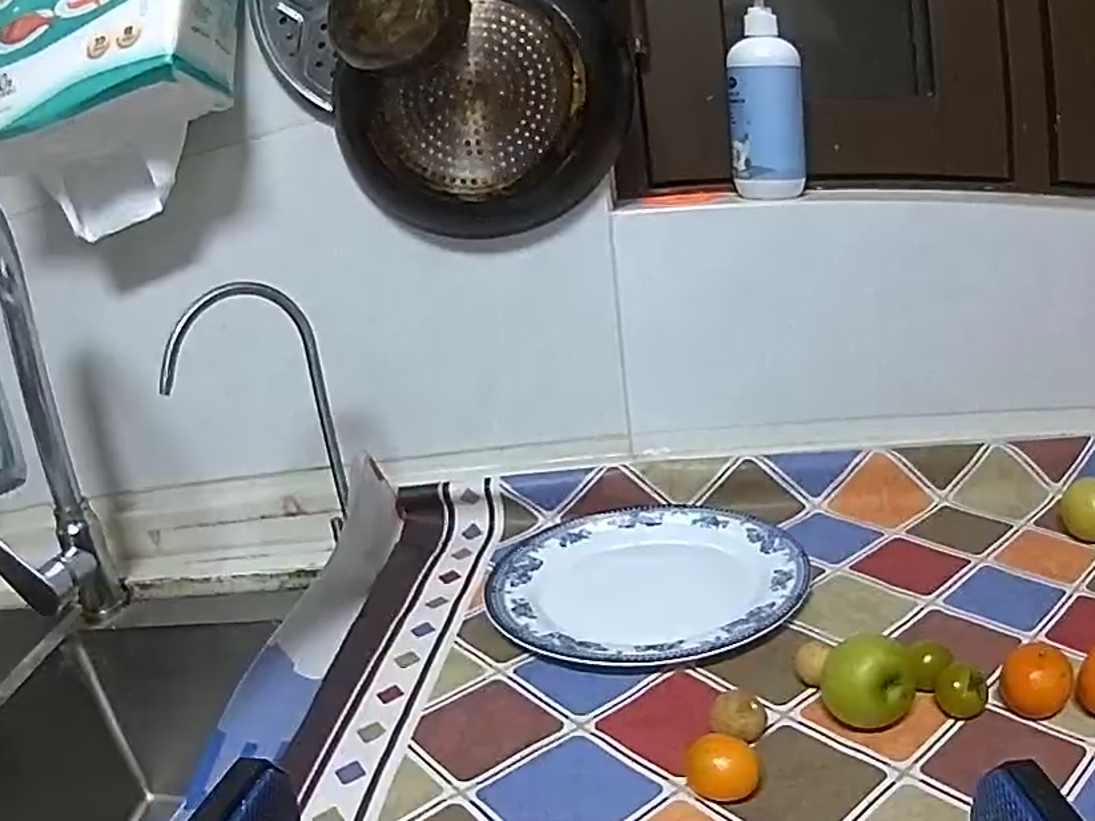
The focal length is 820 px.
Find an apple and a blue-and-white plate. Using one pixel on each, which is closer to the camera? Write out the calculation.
Apple: at (869, 683), depth ≈ 39.0 cm
Blue-and-white plate: at (655, 586), depth ≈ 56.2 cm
Compare the depths: 39.0 < 56.2
Answer: apple
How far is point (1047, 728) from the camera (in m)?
0.386
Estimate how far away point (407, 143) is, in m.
0.534
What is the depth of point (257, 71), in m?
0.537
